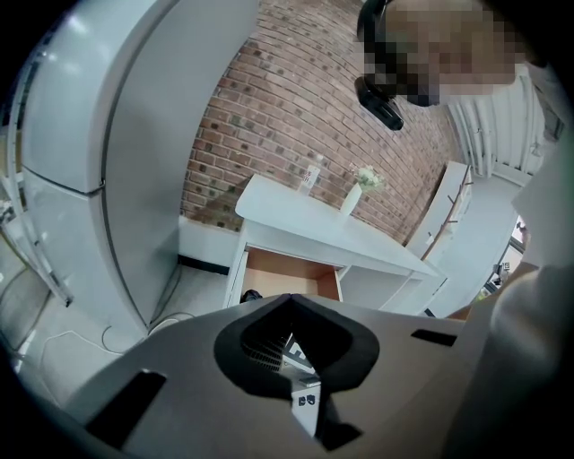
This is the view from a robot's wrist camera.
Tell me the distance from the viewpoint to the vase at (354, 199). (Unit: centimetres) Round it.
About 73 centimetres
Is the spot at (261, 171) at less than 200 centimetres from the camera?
Yes
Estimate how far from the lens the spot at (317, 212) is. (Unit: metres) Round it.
About 0.45 metres
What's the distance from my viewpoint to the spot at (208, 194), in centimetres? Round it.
About 69 centimetres
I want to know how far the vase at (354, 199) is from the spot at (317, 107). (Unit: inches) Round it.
About 22 inches
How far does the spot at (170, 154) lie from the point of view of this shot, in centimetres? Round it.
About 36 centimetres
